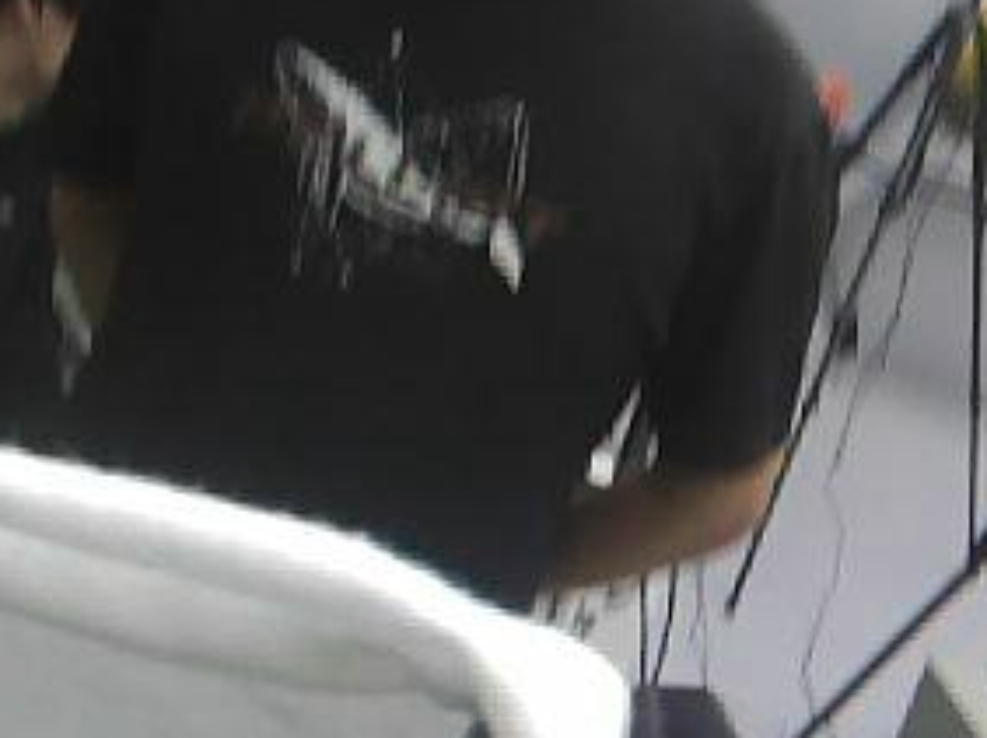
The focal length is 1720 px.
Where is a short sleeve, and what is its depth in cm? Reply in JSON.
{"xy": [729, 372], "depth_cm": 96.9}
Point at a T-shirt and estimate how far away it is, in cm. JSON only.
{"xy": [463, 197], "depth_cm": 89.2}
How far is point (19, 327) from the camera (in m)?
1.866
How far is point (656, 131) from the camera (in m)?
0.895
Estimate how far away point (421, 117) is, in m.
0.886
